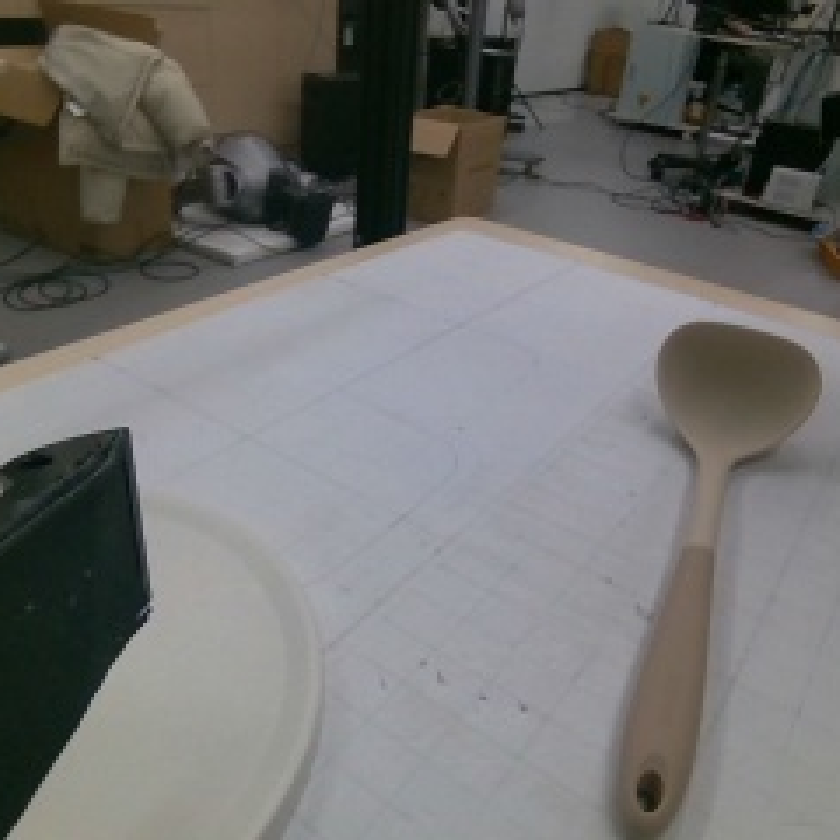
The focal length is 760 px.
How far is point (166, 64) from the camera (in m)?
1.994
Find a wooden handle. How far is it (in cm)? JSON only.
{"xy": [663, 712], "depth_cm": 24.7}
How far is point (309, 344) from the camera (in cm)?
49.3
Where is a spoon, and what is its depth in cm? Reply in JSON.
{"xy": [736, 376], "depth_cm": 42.2}
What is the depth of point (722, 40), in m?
3.555
